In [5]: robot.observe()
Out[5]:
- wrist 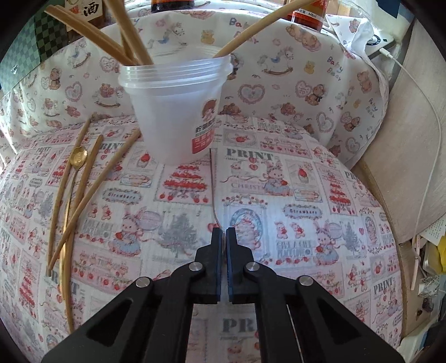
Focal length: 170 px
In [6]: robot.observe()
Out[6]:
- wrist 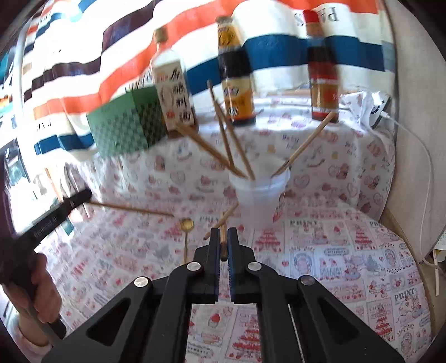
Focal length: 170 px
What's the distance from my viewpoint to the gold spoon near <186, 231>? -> 31.3 centimeters
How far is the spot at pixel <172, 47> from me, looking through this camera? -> 26.9 centimeters
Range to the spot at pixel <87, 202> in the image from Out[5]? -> 13.1 centimeters
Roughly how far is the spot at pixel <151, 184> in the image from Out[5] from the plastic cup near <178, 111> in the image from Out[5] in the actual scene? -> 7.4 centimeters
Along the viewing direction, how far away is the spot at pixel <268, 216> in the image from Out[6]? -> 26.8 centimeters
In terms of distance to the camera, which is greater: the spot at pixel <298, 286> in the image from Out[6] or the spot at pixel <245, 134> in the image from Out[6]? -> the spot at pixel <245, 134> in the image from Out[6]
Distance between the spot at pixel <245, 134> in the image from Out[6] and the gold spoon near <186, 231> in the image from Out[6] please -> 21.2 centimeters
